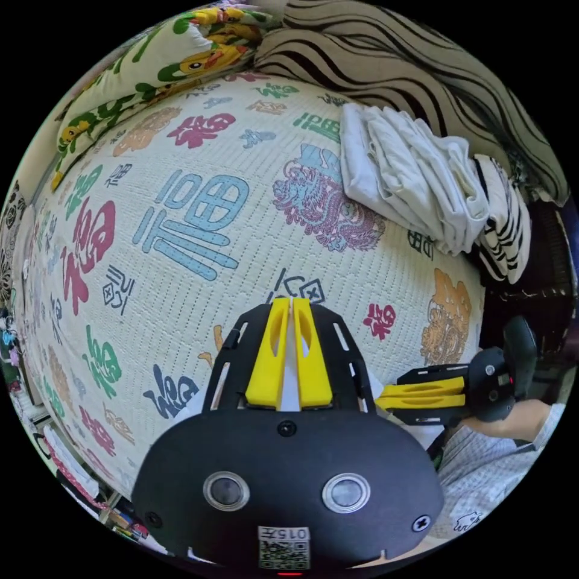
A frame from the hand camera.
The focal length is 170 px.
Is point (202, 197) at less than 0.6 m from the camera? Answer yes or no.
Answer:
yes
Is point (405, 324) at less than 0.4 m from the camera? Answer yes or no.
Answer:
yes
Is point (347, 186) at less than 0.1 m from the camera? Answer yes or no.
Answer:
no
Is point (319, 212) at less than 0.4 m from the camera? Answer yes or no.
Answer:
yes
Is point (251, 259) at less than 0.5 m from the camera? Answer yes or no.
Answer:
yes
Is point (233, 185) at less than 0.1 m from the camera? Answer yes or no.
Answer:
no
